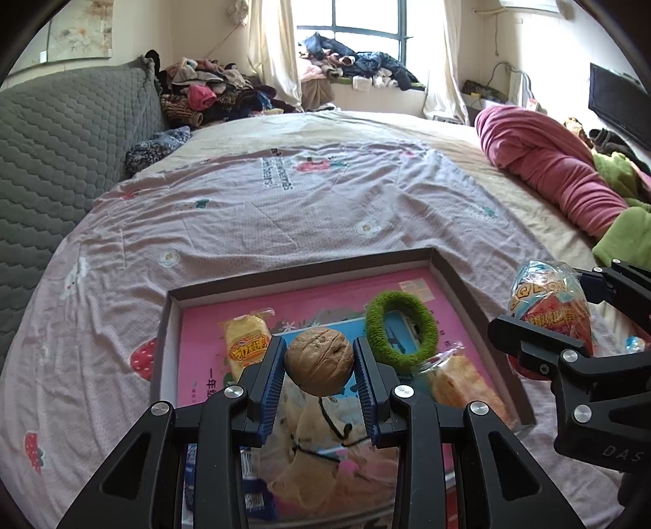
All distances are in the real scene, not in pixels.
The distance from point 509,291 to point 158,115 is 153.0 centimeters.
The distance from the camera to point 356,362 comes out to 10.3 centimeters.
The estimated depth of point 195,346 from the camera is 21.1 centimeters.
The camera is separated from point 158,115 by 89.5 centimeters.
